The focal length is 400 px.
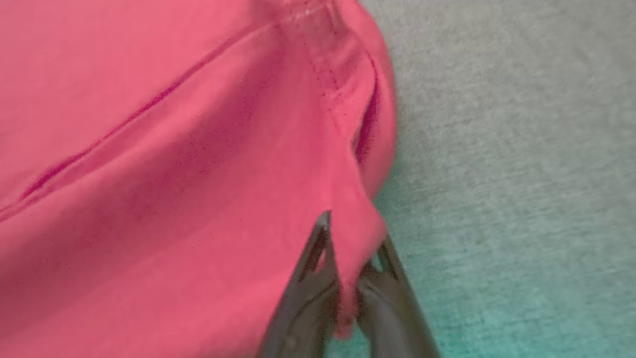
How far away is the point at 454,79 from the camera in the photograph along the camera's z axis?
0.13 m

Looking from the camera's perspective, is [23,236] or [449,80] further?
[449,80]

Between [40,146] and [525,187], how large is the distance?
0.16 meters

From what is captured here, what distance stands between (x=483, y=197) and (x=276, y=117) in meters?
0.07

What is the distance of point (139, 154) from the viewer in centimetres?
11.7

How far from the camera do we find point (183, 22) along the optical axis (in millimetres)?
168

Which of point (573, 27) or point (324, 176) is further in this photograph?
point (573, 27)

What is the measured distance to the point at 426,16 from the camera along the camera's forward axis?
0.492ft

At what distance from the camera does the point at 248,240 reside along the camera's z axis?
108 millimetres

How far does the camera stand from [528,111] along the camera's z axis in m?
0.12

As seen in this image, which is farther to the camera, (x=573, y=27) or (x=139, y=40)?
(x=139, y=40)

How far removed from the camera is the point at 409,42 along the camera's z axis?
0.14 m

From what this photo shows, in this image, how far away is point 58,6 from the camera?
0.670ft

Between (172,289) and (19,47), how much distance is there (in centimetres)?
15.4

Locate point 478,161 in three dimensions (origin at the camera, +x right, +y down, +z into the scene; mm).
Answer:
(47, -5, 113)

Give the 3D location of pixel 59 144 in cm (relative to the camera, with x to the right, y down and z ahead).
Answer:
(-8.7, -1.1, 13.8)

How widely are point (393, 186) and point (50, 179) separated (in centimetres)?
10.5

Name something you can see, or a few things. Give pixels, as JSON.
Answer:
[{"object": "red hem", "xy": [355, 246]}]
